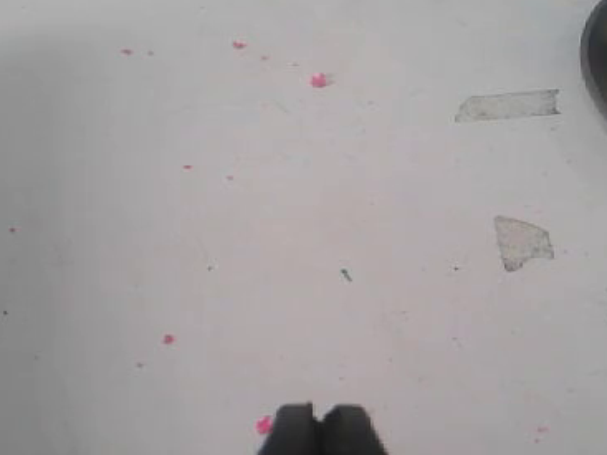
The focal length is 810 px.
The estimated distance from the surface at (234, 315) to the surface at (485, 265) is 10 centimeters.
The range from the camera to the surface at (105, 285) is 32 centimeters.
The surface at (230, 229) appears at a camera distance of 34 centimeters.
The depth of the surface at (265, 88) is 42 centimeters.
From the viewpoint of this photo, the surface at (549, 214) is 33 centimeters away.
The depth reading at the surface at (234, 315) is 30 centimeters.
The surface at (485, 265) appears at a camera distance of 31 centimeters.
